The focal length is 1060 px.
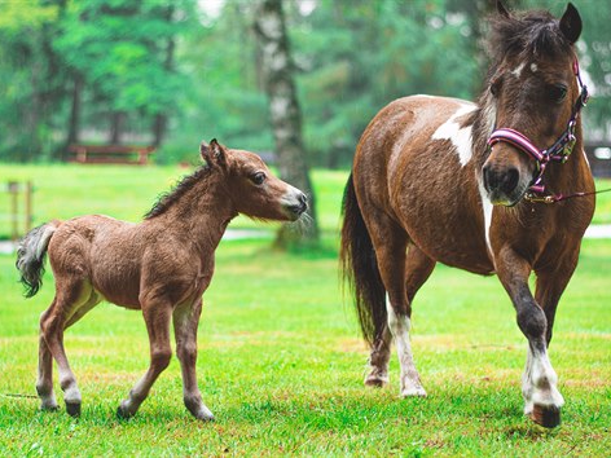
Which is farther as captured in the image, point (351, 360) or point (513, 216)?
point (351, 360)

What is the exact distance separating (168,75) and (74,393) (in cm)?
5029

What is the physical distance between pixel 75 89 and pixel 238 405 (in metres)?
51.5

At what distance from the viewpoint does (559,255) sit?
6.08 metres

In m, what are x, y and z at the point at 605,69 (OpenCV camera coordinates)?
(8.23, -4.39, 29.32)

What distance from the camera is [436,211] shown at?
268 inches

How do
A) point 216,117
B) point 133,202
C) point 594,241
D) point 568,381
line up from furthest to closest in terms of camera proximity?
point 216,117 → point 133,202 → point 594,241 → point 568,381

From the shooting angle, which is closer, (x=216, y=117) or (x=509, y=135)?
(x=509, y=135)

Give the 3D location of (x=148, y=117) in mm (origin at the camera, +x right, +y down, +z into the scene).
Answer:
(-9452, -6731, 63312)

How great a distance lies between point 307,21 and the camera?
5612 centimetres

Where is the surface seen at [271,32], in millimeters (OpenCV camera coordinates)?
(-638, -3649, 19662)

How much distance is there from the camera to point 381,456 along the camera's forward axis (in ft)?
17.1

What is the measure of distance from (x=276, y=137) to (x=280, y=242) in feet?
6.59

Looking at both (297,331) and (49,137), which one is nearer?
(297,331)

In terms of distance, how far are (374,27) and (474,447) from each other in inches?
1793

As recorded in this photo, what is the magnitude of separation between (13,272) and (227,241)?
296 inches

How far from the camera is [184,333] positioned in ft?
19.6

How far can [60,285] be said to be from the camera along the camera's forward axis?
20.0 feet

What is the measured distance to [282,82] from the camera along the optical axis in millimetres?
19871

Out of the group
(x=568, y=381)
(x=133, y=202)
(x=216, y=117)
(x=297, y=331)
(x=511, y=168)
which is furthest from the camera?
(x=216, y=117)

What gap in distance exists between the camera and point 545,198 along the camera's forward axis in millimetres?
5775

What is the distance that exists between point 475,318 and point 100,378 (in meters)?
5.47

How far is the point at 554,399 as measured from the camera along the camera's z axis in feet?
18.2
